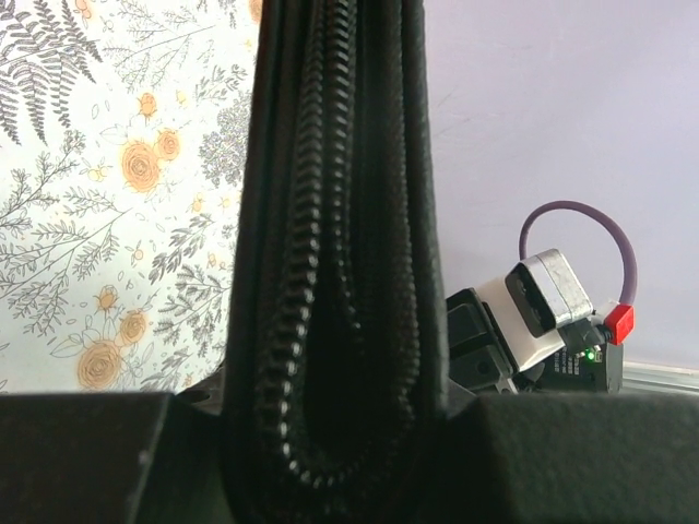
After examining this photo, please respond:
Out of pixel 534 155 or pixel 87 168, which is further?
pixel 534 155

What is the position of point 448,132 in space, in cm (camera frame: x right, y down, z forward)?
(16.7, -20.8, 66.5)

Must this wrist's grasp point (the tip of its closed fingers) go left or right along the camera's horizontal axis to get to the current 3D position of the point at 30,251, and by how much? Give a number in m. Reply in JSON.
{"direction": "left", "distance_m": 0.213}

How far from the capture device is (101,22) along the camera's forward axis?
1.085 feet

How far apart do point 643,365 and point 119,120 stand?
0.890 m

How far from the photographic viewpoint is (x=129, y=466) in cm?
3.0

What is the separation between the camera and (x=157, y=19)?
1.248ft

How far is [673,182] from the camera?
1.949 feet

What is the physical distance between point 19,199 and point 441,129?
0.560 meters

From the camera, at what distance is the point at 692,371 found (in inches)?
28.94

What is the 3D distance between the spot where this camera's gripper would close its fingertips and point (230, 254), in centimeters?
37.5

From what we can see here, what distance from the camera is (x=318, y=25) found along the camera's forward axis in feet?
0.258

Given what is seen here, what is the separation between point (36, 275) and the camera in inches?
11.65

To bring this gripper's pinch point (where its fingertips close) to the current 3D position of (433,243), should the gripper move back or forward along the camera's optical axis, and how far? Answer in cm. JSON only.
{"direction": "back", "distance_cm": 7.7}

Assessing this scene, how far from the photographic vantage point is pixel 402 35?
8.0 centimetres

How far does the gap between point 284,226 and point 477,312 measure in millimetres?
221

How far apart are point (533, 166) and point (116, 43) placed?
0.565 metres

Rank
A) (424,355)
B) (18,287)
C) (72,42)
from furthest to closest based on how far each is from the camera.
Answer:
(72,42)
(18,287)
(424,355)

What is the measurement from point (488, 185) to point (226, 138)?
0.421 metres

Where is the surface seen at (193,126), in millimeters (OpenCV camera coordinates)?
(-149, -141, 431)

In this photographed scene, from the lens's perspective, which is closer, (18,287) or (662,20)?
(18,287)

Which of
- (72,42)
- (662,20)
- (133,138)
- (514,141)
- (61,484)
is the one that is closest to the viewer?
(61,484)

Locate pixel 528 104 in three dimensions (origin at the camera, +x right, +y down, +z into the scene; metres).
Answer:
(0.266, -0.230, 0.605)

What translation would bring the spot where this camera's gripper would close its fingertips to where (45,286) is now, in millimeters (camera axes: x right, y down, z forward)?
(-209, -3, 153)

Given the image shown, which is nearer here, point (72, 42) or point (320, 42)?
point (320, 42)

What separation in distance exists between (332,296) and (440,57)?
637 mm

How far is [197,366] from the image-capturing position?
45.5 centimetres
